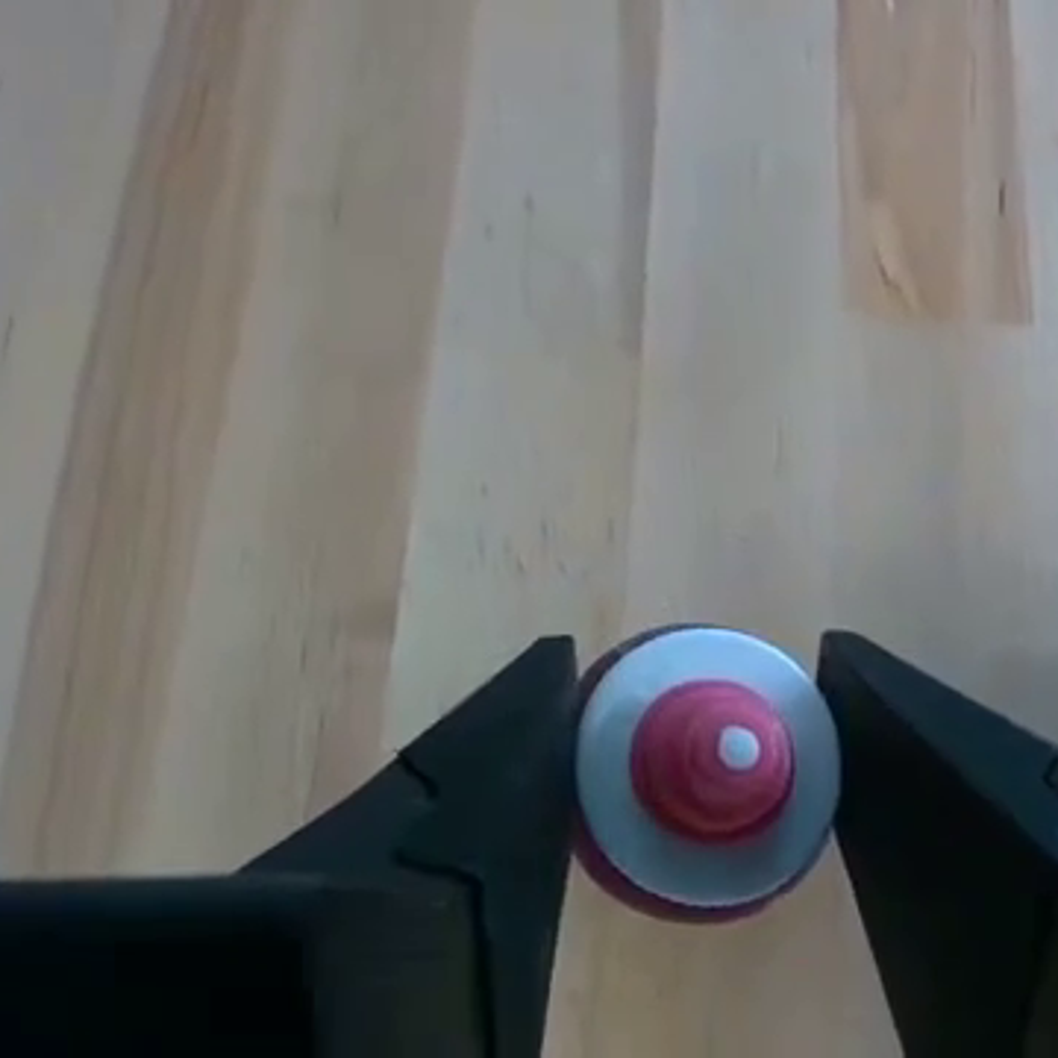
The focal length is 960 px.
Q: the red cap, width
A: 1.5 centimeters
